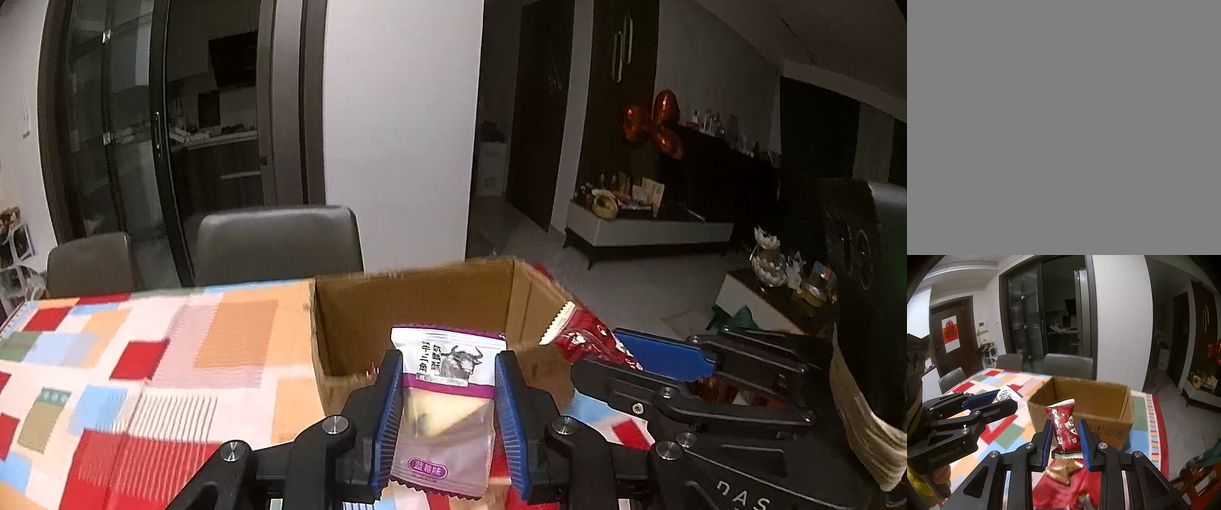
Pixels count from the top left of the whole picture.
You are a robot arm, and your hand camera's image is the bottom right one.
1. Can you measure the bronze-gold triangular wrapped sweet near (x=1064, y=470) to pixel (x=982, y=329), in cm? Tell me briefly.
Approximately 262.9 centimetres.
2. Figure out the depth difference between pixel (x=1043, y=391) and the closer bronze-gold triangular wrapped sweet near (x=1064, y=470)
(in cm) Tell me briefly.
That's about 10.5 centimetres.
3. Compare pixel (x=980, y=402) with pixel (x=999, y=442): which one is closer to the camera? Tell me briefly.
Pixel (x=980, y=402), I think.
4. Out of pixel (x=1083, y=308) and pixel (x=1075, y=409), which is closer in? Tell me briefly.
Pixel (x=1075, y=409) is in front.
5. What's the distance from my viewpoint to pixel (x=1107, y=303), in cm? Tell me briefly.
94.7 centimetres from the camera.
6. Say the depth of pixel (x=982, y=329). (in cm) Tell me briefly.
That's 175.2 centimetres.
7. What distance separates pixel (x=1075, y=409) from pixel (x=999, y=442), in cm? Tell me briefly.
It comes to 28.7 centimetres.
